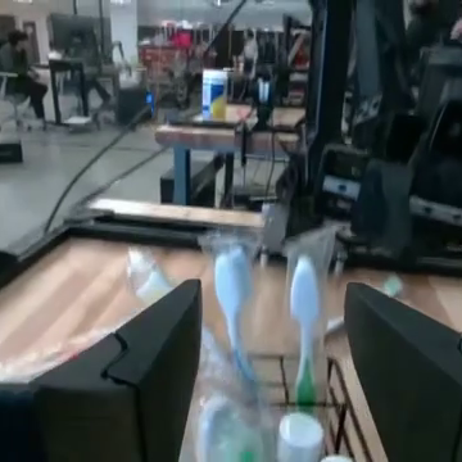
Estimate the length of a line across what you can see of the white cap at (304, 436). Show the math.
True size ≈ 2.2 cm
Endpoints: (279, 436), (322, 436)
Size in the image = 322 - 279 = 43 px
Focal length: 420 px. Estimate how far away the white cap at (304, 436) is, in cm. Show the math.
Distance = focal length · true size / size in the image = 420 · 2.2 / 43 = 21.5 cm
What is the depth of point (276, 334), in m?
0.452
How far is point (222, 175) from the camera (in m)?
2.691
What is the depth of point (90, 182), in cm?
360.3
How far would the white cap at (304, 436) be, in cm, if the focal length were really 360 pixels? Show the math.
Distance = focal length · true size / size in the image = 360 · 2.2 / 43 = 18.4 cm
